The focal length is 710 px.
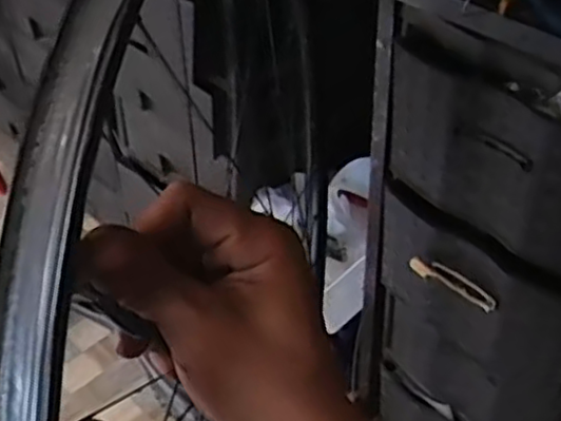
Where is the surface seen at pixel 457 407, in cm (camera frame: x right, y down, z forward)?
(27.2, 30.3, 108.2)

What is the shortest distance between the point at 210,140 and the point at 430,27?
0.524 m

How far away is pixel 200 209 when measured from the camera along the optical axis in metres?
0.298

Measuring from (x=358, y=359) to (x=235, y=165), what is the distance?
1.343ft

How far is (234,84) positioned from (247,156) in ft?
0.400

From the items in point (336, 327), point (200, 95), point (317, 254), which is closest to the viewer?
point (317, 254)

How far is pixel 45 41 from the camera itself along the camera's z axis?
1.489 m

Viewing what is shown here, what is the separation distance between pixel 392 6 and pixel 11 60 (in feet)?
4.014

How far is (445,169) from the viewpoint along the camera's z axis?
31.12 inches

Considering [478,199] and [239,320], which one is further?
[478,199]

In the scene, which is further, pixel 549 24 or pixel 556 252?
pixel 556 252

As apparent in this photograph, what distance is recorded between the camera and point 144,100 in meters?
1.280

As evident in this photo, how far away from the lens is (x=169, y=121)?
1.280 meters

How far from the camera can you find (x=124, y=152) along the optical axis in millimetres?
1473

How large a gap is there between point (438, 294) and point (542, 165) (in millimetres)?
277

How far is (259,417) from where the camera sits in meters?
0.294

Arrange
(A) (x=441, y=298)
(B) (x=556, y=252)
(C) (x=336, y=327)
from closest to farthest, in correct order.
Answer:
(B) (x=556, y=252) < (A) (x=441, y=298) < (C) (x=336, y=327)

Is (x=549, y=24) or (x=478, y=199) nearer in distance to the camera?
(x=549, y=24)

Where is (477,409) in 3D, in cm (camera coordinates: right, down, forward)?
(29.4, 29.8, 104.7)

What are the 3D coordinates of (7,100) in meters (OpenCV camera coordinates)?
(-0.701, -0.290, 1.967)

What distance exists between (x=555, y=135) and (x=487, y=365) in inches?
16.98

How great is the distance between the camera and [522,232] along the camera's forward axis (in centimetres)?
74.9

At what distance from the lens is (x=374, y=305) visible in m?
1.118
